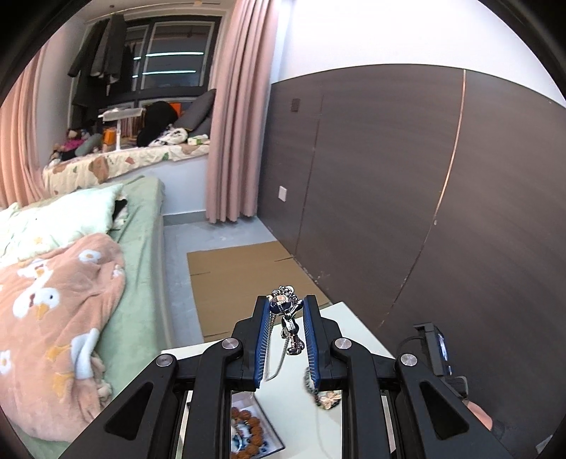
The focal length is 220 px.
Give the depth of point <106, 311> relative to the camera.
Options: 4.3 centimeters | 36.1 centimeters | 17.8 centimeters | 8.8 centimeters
36.1 centimeters
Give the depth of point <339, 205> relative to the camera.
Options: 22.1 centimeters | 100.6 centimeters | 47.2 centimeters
100.6 centimeters
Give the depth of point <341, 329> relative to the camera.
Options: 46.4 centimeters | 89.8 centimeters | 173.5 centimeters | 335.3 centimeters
46.4 centimeters
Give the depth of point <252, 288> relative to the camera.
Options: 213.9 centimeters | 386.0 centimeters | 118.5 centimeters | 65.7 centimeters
118.5 centimeters
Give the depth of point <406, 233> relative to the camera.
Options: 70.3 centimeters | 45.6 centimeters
70.3 centimeters
